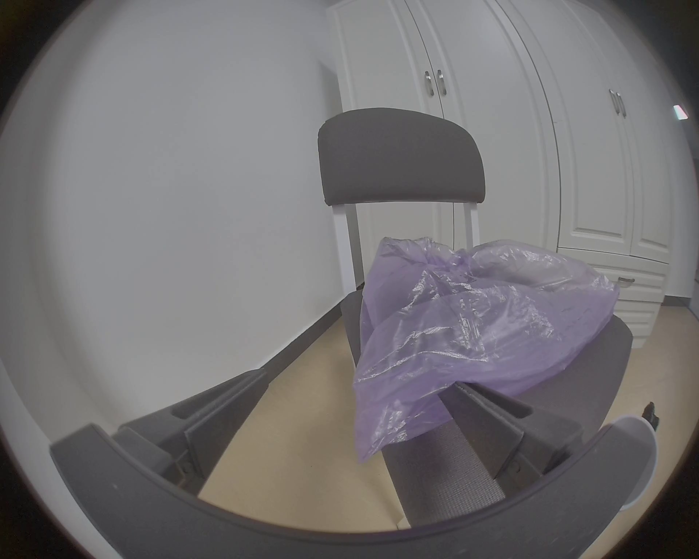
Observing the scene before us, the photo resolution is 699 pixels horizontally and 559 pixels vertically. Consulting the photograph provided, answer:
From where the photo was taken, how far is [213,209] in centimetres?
47.0

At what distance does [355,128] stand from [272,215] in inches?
18.99

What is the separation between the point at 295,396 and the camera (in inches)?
23.97

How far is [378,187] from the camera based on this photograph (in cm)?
32.5

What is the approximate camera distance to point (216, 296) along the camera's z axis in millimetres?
504

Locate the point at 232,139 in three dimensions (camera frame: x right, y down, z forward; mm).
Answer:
(-387, -467, 471)

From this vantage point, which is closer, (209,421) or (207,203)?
(209,421)

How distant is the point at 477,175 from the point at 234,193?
0.695 m

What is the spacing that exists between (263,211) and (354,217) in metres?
0.387

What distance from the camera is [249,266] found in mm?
601

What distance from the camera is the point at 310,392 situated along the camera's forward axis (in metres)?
0.622

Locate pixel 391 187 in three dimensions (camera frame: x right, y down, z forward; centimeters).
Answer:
(8.0, -17.6, 32.9)

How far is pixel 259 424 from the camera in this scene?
0.494 metres

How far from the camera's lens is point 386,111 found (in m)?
0.298

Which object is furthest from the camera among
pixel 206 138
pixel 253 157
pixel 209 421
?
pixel 253 157

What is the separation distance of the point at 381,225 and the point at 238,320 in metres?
0.652

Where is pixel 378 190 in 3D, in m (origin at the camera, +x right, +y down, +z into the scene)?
(0.054, -0.166, 0.327)

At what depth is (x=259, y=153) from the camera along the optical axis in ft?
1.879

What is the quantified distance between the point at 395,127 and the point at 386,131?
0.026 meters

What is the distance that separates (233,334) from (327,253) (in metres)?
0.603

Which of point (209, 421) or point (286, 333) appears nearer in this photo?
point (209, 421)

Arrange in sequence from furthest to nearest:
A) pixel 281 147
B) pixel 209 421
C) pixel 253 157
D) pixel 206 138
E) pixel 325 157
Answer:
pixel 281 147 → pixel 253 157 → pixel 206 138 → pixel 325 157 → pixel 209 421

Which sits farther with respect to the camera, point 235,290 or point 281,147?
point 281,147
